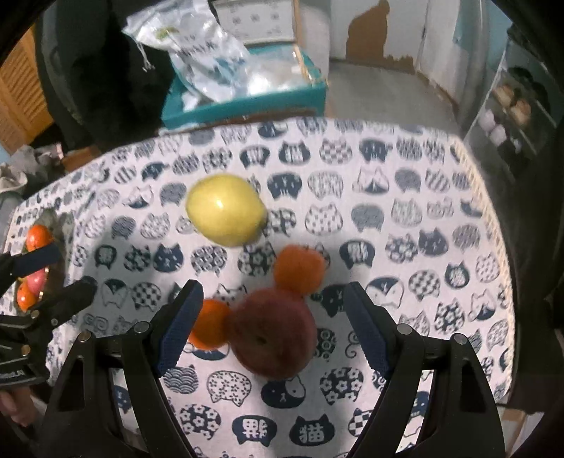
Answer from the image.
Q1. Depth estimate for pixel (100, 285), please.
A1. 8.0in from the camera.

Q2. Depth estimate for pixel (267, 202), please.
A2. 9.8in from the camera.

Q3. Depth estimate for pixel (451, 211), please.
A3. 8.0in from the camera.

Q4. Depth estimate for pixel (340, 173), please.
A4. 9.9in from the camera.

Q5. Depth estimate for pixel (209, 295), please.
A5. 8.2in from the camera.

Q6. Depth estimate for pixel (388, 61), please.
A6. 41.0in from the camera.

